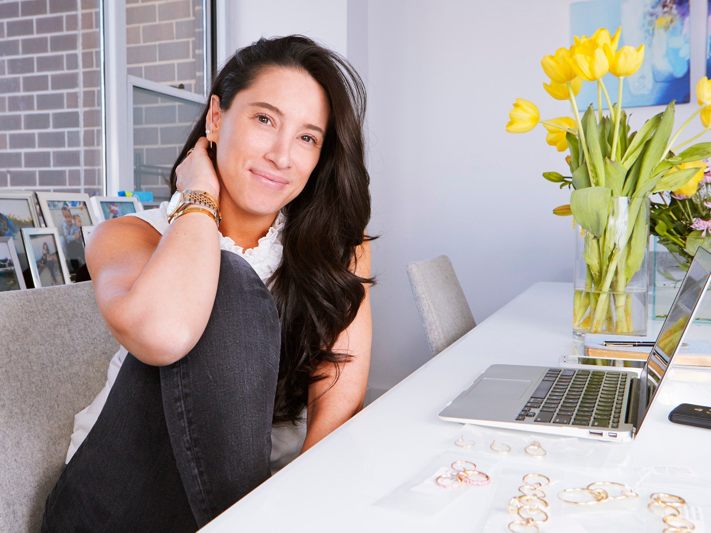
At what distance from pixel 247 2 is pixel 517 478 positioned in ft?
9.12

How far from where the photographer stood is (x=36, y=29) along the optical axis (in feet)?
6.22

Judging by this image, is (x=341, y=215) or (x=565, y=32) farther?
(x=565, y=32)

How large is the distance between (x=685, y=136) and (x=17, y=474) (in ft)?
8.19

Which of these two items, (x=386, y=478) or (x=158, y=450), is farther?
(x=158, y=450)

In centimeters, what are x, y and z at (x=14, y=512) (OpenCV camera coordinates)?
(-48, 35, 85)

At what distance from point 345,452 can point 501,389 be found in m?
0.30

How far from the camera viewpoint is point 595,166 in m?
1.20

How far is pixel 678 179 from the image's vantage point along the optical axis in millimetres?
1185

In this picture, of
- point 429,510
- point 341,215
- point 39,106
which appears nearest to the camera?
point 429,510

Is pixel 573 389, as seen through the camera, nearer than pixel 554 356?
Yes

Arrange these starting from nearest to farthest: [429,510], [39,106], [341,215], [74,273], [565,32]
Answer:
[429,510], [341,215], [74,273], [39,106], [565,32]

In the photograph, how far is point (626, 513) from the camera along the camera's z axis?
50 cm

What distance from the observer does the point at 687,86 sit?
238 cm

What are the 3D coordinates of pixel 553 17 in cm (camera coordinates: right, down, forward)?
(85, -106, 256)

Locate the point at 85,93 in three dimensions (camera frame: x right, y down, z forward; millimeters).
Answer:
(-956, -611, 2114)

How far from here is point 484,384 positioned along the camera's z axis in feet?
2.86

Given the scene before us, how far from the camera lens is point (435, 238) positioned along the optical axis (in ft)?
9.27

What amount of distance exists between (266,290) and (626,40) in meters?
2.22

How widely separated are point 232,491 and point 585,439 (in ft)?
1.39

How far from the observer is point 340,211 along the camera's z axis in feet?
4.35

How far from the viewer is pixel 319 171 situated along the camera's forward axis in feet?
4.37

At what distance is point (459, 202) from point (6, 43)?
1853 millimetres
